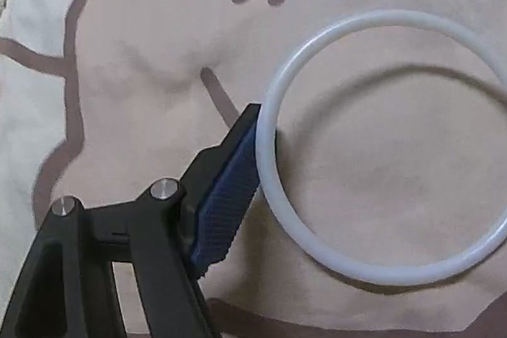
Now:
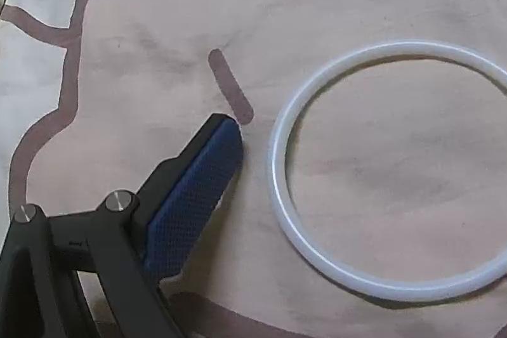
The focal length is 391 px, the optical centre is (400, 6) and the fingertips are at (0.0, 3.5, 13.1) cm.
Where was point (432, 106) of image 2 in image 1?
[410, 108]
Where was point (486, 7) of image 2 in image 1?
[458, 4]
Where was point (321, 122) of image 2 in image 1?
[309, 131]
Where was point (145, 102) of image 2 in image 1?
[146, 125]
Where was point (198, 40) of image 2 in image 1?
[188, 58]
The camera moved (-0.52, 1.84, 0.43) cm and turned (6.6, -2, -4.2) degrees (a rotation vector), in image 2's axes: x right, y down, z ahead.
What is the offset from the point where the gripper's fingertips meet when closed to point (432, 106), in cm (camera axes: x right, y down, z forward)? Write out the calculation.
Match in image 1: (410, 108)
Lens distortion: small
With the camera's turn undone = (410, 108) rotated by (-6.6, 2, 4.2) degrees = (415, 159)
Shift in y = 159 - 106 = 53 px
Pixels from centre = 159 - 6 = 153 px
Depth = (focal length * move down - pixels from centre * move ahead) / shift = (391 * 1.84 - 153 * 0.43) / 53 = (719.44 - 65.79) / 53 = 653.65 / 53 = 12.3 cm
Right of the camera = (x - centre x) * depth / focal length = (432 - 400) * 12.3 / 391 = 1.0 cm
Down from the camera = (y - centre y) * depth / focal length = (106 - 6) * 12.3 / 391 = 3.1 cm
Offset = (right, down, depth) - fingertips = (1.0, 3.1, 12.3) - (0.0, 3.5, 13.1) = (1.0, -0.4, -0.8) cm
If I closed now, would that point be between the fingertips? yes
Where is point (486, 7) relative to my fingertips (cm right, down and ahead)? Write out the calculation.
Match in image 1: (458, 4)
Lens distortion: small
With the camera's turn undone = (458, 4) rotated by (-6.6, 2, 4.2) degrees = (471, 54)
Shift in y = 54 - 7 = 47 px
Pixels from centre = 54 - 6 = 48 px
Depth = (focal length * move down - pixels from centre * move ahead) / shift = (391 * 1.84 - 48 * 0.43) / 47 = (719.44 - 20.64) / 47 = 698.8 / 47 = 14.9 cm
Right of the camera = (x - centre x) * depth / focal length = (486 - 400) * 14.9 / 391 = 3.3 cm
Down from the camera = (y - centre y) * depth / focal length = (7 - 6) * 14.9 / 391 = 0.0 cm
Offset = (right, down, depth) - fingertips = (3.3, 0.0, 14.9) - (0.0, 3.5, 13.1) = (3.3, -3.5, 1.8) cm
If I closed now, would that point be between the fingertips? no
